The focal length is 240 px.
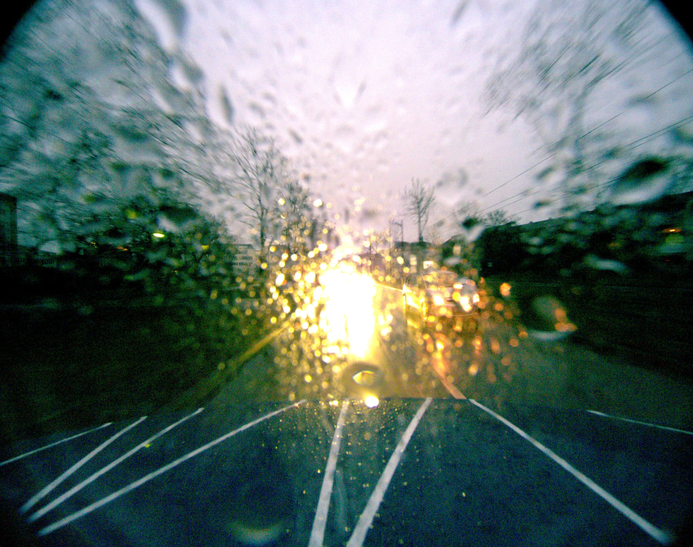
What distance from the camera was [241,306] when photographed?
1250cm

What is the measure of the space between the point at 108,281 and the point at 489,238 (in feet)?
196

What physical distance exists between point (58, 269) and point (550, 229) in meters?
79.5

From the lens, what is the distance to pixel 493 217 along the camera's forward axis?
151 feet

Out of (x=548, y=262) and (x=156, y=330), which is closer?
(x=156, y=330)

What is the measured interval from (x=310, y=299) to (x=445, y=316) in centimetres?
1013

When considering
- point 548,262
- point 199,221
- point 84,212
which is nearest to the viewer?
point 199,221

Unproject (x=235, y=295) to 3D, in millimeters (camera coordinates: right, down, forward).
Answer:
(-8250, 1391, 17797)

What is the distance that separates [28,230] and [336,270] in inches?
1025

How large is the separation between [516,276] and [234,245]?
160ft

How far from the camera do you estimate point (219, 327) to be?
723 cm

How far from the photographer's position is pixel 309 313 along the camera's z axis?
11.1 m

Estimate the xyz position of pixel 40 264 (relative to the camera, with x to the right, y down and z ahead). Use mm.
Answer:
(-23974, -916, 18977)

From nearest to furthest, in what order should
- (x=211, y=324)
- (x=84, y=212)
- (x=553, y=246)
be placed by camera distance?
(x=211, y=324) → (x=84, y=212) → (x=553, y=246)

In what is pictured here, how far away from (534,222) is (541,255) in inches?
1866

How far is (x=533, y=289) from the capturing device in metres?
18.6

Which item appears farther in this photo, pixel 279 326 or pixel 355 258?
pixel 355 258

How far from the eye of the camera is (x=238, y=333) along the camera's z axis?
656 cm

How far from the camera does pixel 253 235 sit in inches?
999

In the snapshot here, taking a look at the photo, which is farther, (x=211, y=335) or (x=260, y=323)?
(x=260, y=323)

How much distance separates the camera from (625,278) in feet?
73.2

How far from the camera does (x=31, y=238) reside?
18638 mm

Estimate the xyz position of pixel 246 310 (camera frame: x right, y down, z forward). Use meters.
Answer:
(-4.86, 1.65, 11.61)
